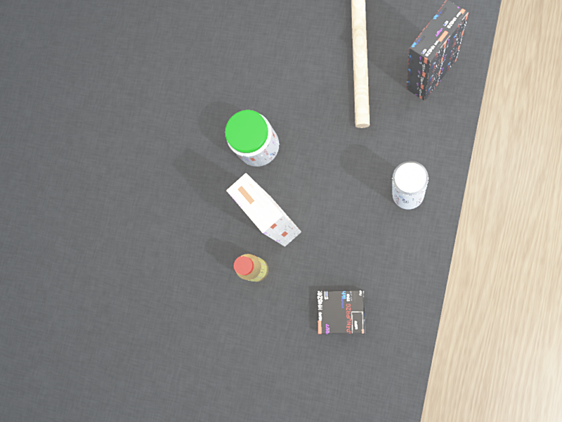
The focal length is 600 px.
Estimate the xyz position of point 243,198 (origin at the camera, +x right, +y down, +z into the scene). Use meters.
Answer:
(-0.056, -0.018, 0.889)

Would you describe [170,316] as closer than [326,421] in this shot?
No

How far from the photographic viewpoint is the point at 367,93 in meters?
1.06

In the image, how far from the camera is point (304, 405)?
39.66 inches

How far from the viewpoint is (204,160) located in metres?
1.11

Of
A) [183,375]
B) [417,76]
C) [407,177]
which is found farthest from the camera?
[183,375]

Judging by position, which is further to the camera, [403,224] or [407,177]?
[403,224]

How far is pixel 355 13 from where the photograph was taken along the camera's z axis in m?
1.08

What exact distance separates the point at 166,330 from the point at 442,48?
25.99 inches

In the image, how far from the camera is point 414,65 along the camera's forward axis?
0.94m

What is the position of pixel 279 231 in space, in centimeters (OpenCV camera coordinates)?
(-0.2, 3.3, 94.4)

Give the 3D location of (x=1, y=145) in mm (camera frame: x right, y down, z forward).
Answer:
(-557, -131, 1194)

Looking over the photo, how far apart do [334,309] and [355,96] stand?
37.1 centimetres

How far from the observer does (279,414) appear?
1012 mm

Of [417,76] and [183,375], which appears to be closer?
[417,76]

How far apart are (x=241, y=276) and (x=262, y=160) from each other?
0.689 ft

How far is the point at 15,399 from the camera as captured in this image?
3.614ft

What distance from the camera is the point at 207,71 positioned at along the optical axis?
114.0 cm

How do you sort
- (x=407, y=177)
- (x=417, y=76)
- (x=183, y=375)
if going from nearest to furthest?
(x=407, y=177)
(x=417, y=76)
(x=183, y=375)

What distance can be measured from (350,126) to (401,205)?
0.574ft

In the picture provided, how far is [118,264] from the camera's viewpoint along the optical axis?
1.11 m

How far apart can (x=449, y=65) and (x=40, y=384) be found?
0.93 meters

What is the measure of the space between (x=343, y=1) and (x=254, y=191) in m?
0.45
